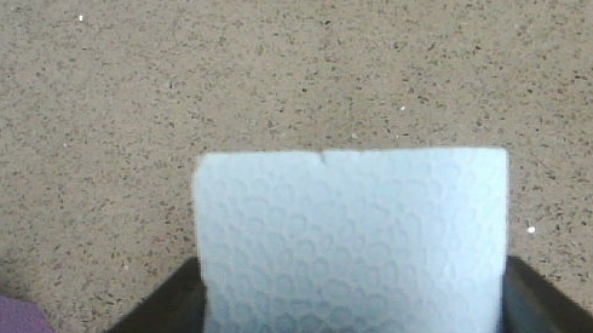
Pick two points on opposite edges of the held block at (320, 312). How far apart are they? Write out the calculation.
Actual size ≈ 5.1 cm
Endpoints: (205, 312), (501, 312)
Size in the image = 501 − 205 = 296 px
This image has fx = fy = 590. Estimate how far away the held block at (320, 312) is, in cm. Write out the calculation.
Depth = focal length × actual size / size in the image = 590 × 5.1 / 296 = 10.2 cm
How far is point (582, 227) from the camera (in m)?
0.256
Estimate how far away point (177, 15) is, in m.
0.331
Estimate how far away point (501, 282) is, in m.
0.105
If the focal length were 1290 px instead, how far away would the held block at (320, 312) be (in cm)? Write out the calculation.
Depth = focal length × actual size / size in the image = 1290 × 5.1 / 296 = 22.2 cm
